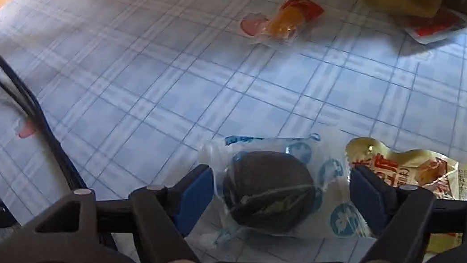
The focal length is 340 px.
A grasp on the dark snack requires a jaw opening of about 1.5 inches.
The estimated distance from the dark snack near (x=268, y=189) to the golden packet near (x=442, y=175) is 4.0 inches.
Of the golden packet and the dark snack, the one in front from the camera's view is the dark snack.
